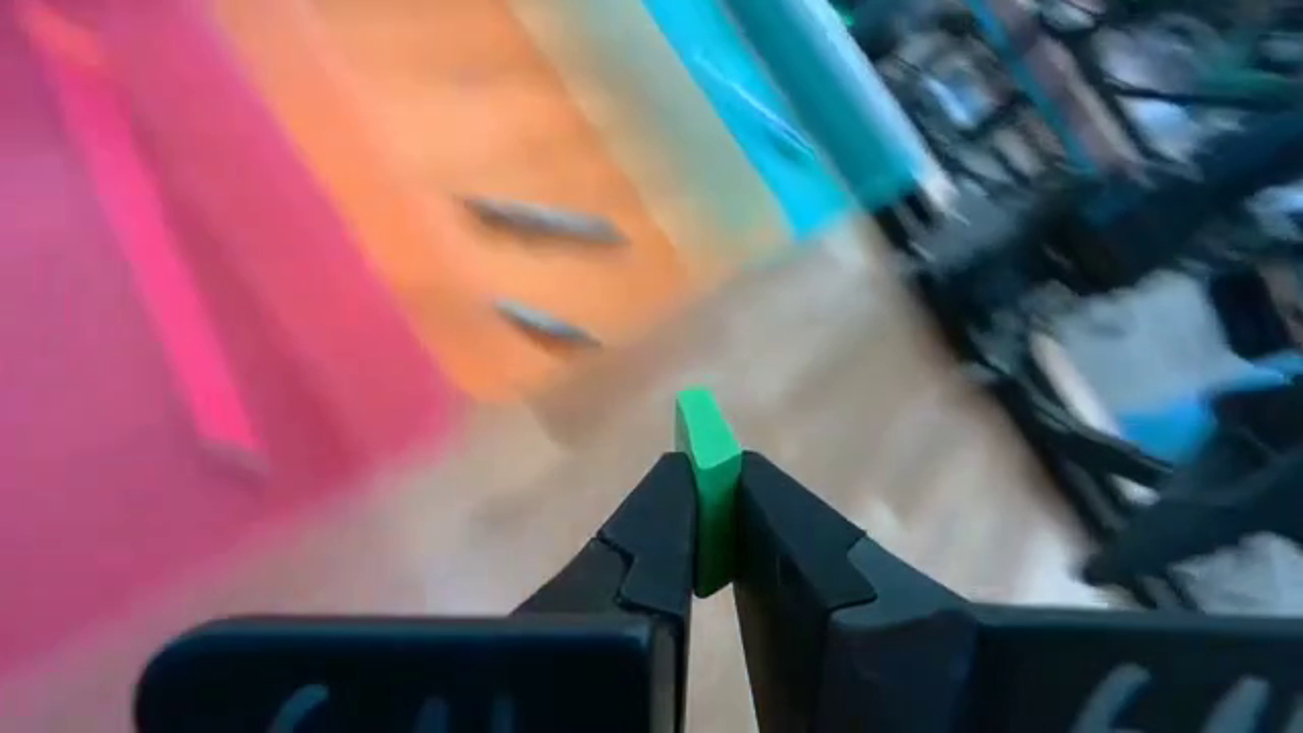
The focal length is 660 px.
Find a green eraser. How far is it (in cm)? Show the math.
Location: (701, 440)
Edges: (701, 388), (726, 582)
Apparent span = sqrt((726 - 701)^2 + (582 - 388)^2) = 196 px
Real span ≈ 3.1 cm
Depth = focal length * real span / apparent span = 660 * 3.1 / 196 = 10.4 cm
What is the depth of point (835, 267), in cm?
48.2
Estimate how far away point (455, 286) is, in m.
0.293
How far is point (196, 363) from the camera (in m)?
0.224
